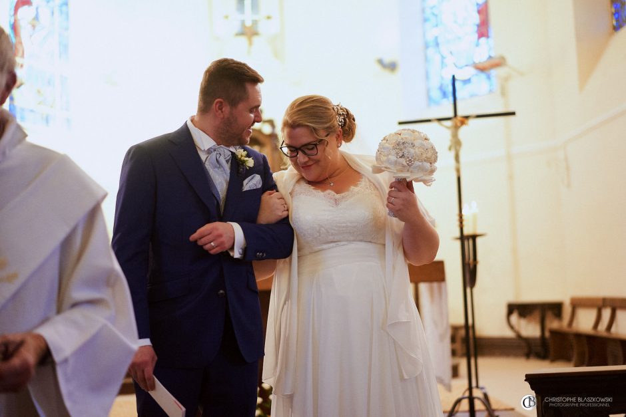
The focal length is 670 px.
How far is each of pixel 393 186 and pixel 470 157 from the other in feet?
28.4

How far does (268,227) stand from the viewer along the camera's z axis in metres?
2.65

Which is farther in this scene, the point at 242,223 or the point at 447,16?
the point at 447,16

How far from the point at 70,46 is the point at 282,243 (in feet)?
29.9

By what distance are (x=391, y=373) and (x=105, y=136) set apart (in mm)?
9079

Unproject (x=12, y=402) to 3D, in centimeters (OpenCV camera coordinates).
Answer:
(-67, 43, 148)

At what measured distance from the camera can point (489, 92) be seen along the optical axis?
1116 cm

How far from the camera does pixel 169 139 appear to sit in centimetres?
260

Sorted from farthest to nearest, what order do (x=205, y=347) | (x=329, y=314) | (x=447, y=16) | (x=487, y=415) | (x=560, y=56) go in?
(x=447, y=16)
(x=560, y=56)
(x=487, y=415)
(x=329, y=314)
(x=205, y=347)

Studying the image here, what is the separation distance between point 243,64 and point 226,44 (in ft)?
32.9

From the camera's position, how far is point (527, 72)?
1049cm

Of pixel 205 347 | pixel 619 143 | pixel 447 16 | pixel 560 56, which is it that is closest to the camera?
pixel 205 347

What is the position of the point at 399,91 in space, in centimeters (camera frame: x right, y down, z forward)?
(156, -210, 1192)

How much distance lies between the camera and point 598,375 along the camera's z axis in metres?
2.58

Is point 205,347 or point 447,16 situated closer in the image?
point 205,347

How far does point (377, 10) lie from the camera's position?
12125mm

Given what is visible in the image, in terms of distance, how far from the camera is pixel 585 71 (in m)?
9.18

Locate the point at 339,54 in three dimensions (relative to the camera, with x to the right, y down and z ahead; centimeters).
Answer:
(49, -283, 1220)

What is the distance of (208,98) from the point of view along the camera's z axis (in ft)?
8.75

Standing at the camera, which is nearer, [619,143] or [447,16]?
[619,143]

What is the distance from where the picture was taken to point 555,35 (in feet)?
33.0

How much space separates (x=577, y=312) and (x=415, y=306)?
7439 millimetres

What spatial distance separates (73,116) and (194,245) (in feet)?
28.7
